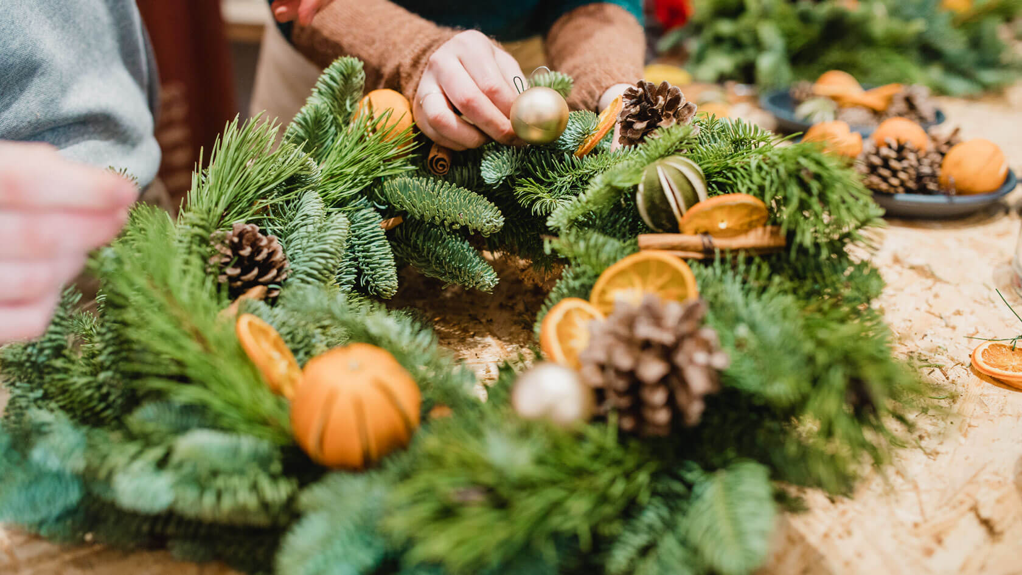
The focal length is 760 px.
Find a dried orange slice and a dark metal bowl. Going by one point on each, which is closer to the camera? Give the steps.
Dried orange slice: pixel (644, 280), depth ~ 43.7 cm
Dark metal bowl: pixel (942, 202), depth ~ 76.8 cm
Comparison: 43.7 < 76.8
Closer: dried orange slice
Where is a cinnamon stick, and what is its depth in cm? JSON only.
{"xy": [713, 244], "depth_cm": 45.4}
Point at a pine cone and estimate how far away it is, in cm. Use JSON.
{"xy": [653, 364], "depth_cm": 37.4}
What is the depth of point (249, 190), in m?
0.510
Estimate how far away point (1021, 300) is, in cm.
64.8
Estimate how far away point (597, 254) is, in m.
0.460
